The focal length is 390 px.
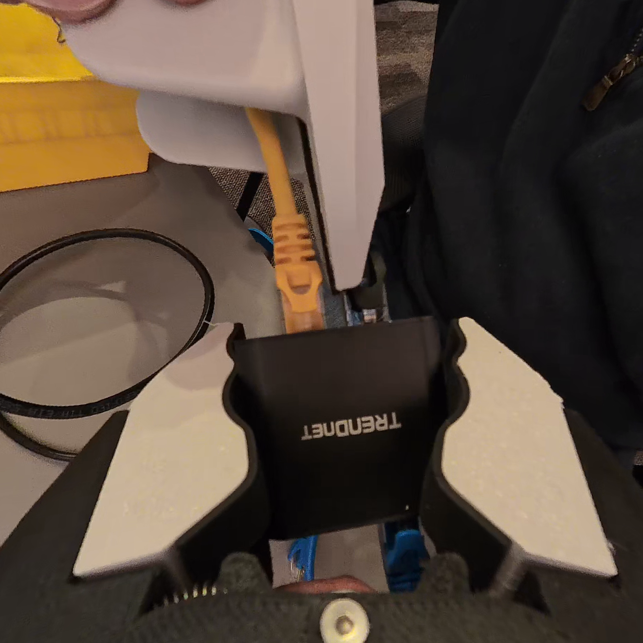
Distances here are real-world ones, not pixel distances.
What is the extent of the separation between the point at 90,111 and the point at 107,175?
2.83 inches

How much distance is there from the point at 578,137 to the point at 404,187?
0.509 feet

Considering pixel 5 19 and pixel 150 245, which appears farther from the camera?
pixel 5 19

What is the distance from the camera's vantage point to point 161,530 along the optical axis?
0.063 metres

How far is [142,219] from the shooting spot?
349 mm

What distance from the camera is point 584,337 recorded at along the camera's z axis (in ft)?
0.968

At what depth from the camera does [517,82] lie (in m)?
0.278

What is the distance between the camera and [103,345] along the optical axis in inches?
11.74

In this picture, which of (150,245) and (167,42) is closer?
(167,42)

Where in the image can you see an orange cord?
[297, 286]

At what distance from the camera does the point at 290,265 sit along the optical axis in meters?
0.101

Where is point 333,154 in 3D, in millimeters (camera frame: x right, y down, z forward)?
(3, -34, 84)

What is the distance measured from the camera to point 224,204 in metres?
0.384

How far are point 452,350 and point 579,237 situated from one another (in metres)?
0.225

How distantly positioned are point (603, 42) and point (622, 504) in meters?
0.287

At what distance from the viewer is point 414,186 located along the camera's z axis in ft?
1.276

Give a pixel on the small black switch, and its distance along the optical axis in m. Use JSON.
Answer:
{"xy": [345, 432], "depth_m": 0.094}

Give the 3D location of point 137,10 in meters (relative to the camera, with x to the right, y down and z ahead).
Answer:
(-0.034, -0.058, 0.082)

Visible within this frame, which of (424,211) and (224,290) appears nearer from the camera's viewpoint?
(224,290)
